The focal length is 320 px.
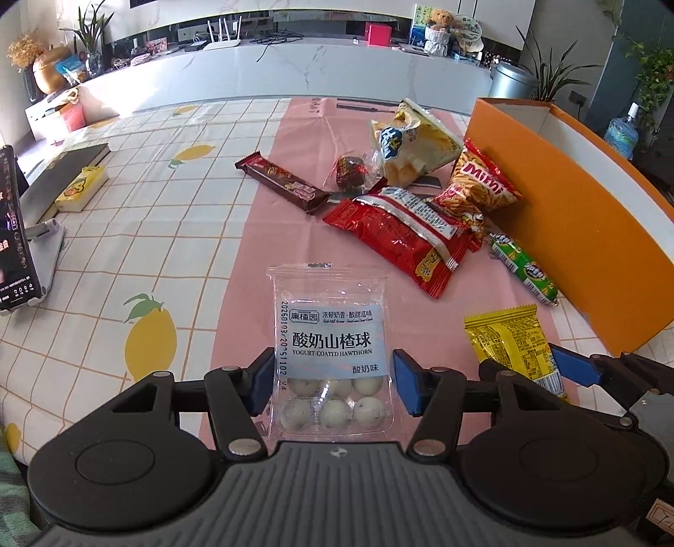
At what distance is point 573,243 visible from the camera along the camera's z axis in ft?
0.787

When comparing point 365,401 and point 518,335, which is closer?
point 365,401

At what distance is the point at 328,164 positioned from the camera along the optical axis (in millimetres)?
362

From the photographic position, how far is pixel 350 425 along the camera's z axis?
0.412ft

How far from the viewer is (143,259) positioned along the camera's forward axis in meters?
0.257

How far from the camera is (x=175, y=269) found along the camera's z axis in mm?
253

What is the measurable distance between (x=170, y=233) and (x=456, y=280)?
27.7 cm

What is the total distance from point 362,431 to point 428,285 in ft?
0.512

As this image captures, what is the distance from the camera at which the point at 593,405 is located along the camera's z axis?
0.648ft

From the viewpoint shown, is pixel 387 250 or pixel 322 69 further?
pixel 322 69

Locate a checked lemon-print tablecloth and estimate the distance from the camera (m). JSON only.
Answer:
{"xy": [126, 235], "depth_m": 0.274}

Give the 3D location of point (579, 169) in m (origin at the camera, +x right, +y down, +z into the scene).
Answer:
(0.214, -0.100, 0.203)

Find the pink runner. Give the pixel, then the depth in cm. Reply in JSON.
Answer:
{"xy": [261, 235], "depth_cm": 28.3}

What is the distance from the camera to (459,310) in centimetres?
24.9

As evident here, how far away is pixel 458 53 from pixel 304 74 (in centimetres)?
92.4

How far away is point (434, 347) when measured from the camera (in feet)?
0.746

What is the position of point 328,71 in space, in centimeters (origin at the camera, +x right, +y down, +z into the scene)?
(-4.7, -112.4, 140.6)

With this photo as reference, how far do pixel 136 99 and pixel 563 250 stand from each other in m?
2.123

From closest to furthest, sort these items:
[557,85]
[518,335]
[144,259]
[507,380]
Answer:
[507,380]
[518,335]
[144,259]
[557,85]
